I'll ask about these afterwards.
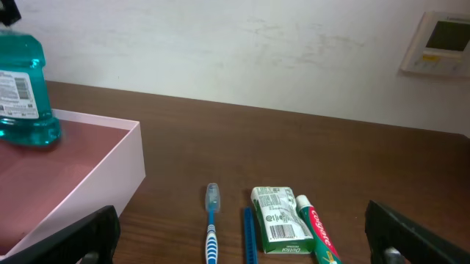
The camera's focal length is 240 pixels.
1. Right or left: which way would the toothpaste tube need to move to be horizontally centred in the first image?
left
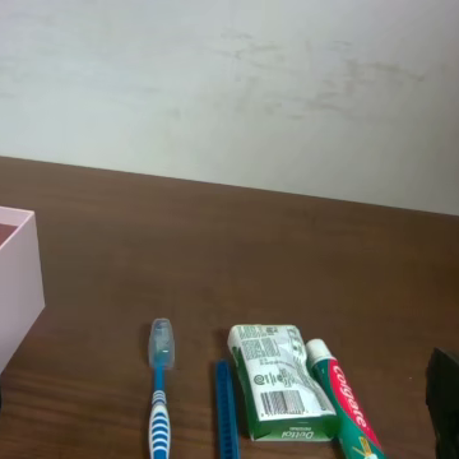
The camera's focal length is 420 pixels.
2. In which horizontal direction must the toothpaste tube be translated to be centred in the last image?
left
